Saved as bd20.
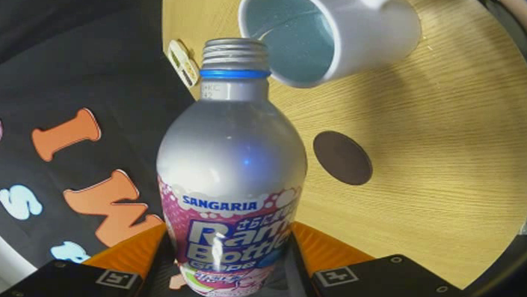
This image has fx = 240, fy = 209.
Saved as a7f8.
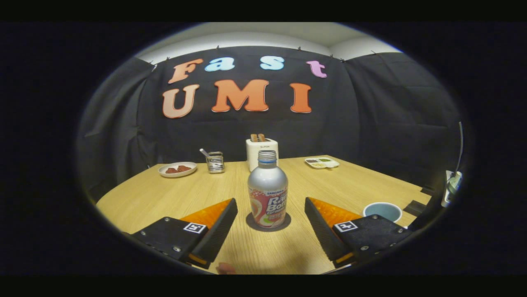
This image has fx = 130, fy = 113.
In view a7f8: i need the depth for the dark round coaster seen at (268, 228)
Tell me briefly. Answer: Around 0.214m.
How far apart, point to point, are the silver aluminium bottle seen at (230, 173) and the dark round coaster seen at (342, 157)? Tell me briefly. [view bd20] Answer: I get 0.187m.
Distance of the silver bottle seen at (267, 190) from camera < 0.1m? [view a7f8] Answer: No.
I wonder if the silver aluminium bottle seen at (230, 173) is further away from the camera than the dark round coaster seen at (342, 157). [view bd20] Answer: No.
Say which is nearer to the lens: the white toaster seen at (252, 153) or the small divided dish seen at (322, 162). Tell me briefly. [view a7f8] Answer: The white toaster is closest.
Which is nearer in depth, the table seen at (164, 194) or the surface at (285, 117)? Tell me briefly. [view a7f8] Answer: Should be the table seen at (164, 194).
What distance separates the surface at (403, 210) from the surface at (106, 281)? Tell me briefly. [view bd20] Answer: I'd say 0.232m.
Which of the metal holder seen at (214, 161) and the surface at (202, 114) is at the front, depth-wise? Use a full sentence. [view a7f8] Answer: It looks like the metal holder seen at (214, 161) is nearer.
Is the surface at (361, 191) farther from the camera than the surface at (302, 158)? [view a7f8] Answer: No.
